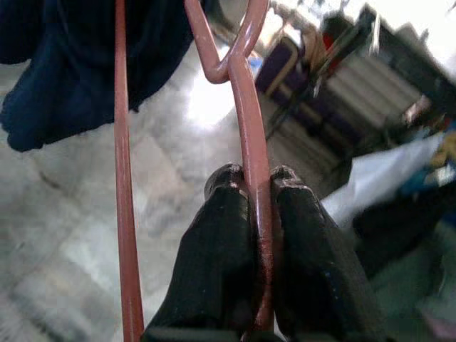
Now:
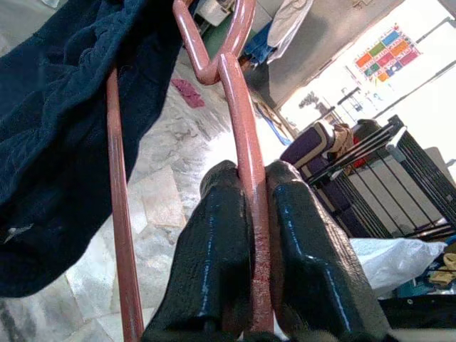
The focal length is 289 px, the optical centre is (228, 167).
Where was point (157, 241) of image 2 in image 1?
[164, 213]
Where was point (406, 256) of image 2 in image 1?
[408, 161]
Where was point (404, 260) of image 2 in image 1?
[407, 165]
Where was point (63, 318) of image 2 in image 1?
[106, 316]
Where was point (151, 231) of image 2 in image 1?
[154, 206]
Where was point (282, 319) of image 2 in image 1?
on the gripper
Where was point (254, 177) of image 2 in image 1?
moved
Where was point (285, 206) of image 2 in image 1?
on the gripper
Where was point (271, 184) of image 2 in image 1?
on the gripper
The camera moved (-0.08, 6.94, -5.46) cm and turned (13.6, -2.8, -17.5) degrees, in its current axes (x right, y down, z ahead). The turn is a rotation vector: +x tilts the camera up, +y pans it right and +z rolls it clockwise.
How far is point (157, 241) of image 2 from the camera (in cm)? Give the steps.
Same point in image 1: (164, 213)
Lens distortion: small
With the camera's turn undone = (164, 213) rotated by (-13.6, 2.8, 17.5) degrees = (153, 264)
Shift in y = 264 - 241 = 23 px
Pixels from centre = 264 - 167 = 97 px
Depth = (focal length * move down - pixels from centre * move ahead) / shift = (289 * 6.94 - 97 * (-5.46)) / 23 = (2005.66 - (-529.62)) / 23 = 2535.28 / 23 = 110.2 cm
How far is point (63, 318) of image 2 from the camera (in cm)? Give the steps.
Same point in image 1: (106, 316)
Lens distortion: small
With the camera's turn undone = (106, 316) rotated by (-13.6, 2.8, 17.5) degrees = (51, 359)
Shift in y = 359 - 318 = 41 px
Pixels from centre = 359 - 167 = 192 px
Depth = (focal length * move down - pixels from centre * move ahead) / shift = (289 * 6.94 - 192 * (-5.46)) / 41 = (2005.66 - (-1048.32)) / 41 = 3053.98 / 41 = 74.5 cm
